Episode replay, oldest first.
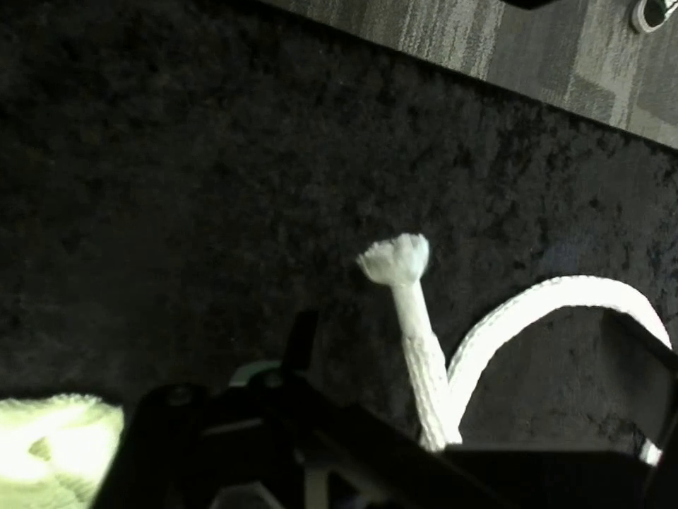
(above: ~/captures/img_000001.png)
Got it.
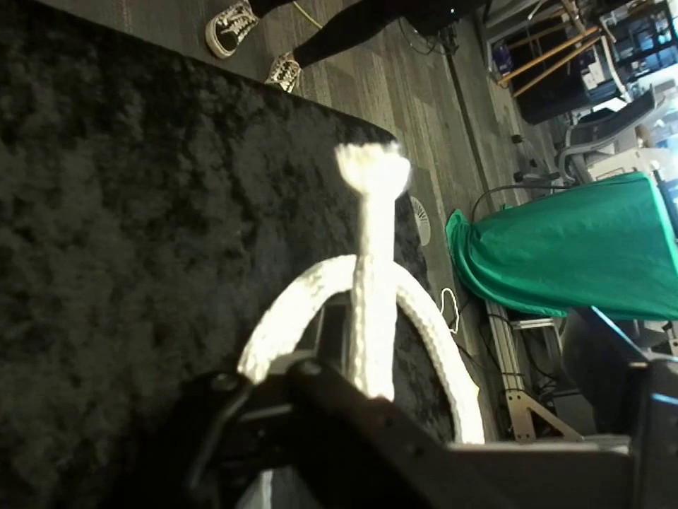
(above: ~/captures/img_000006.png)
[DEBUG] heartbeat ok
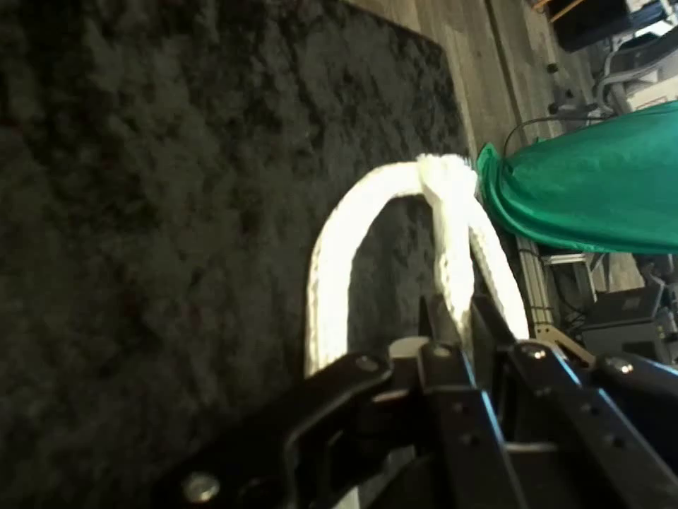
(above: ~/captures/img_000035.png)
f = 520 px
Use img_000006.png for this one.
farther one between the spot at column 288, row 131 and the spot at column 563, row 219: The spot at column 563, row 219.
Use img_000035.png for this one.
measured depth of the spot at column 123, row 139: 0.128 meters.
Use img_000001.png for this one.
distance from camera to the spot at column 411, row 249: 0.190 meters.
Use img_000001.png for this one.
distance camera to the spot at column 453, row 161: 0.206 meters.
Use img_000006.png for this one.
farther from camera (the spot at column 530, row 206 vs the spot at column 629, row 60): The spot at column 629, row 60.
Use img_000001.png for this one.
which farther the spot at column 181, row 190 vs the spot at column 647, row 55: The spot at column 647, row 55.
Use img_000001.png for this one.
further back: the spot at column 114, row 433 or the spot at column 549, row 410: The spot at column 549, row 410.
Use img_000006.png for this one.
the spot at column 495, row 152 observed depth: 2.923 meters.
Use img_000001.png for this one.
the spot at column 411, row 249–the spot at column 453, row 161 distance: 0.043 meters.
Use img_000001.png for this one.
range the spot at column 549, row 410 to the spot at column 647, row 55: 1.328 meters.
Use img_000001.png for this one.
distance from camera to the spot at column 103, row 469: 0.168 meters.
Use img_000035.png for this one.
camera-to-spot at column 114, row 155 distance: 0.126 meters.
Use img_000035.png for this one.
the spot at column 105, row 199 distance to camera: 0.122 meters.
